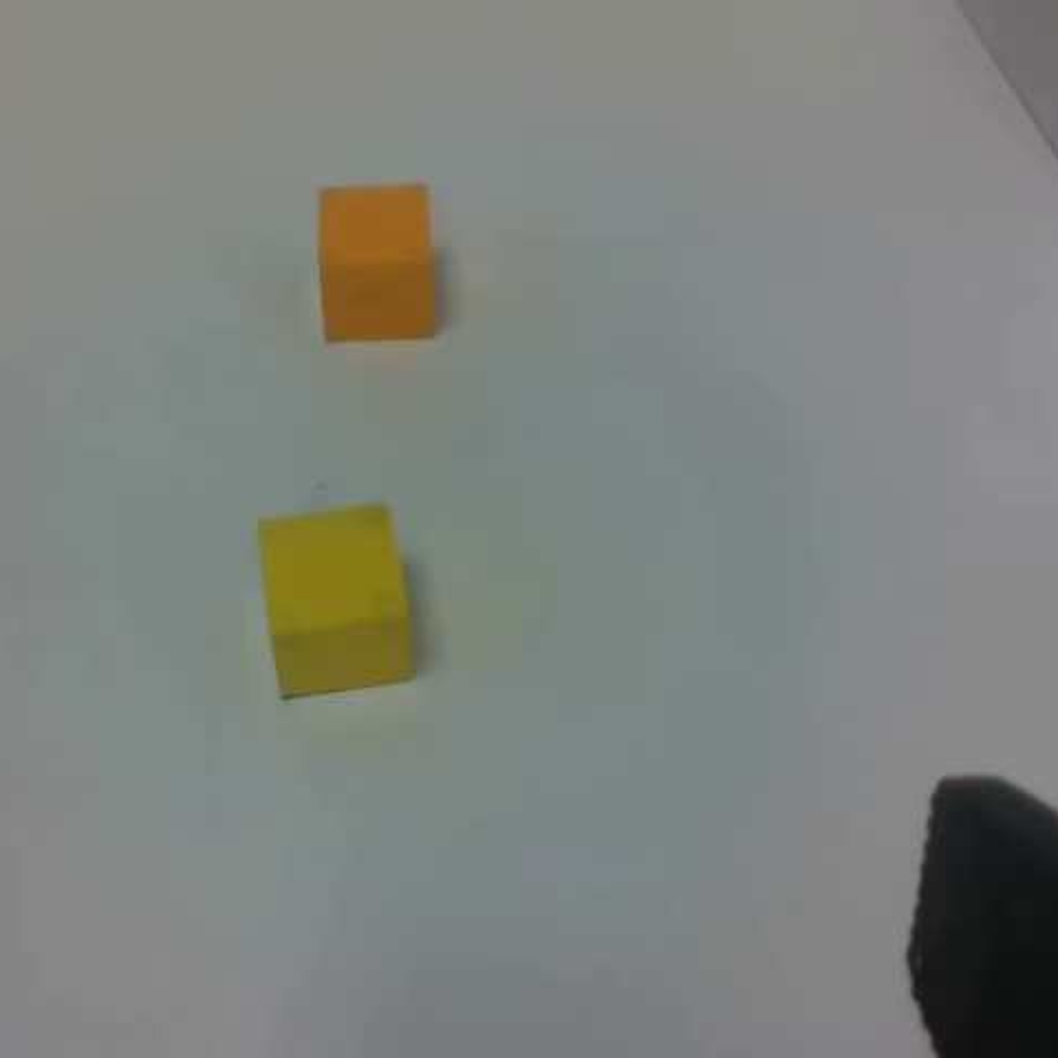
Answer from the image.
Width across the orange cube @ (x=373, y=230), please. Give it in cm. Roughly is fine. roughly 4cm
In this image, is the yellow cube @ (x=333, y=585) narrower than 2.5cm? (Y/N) N
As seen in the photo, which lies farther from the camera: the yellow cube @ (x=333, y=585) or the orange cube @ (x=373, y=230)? The orange cube is farther.
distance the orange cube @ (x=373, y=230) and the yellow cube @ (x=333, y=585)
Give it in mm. Looks like 153mm.
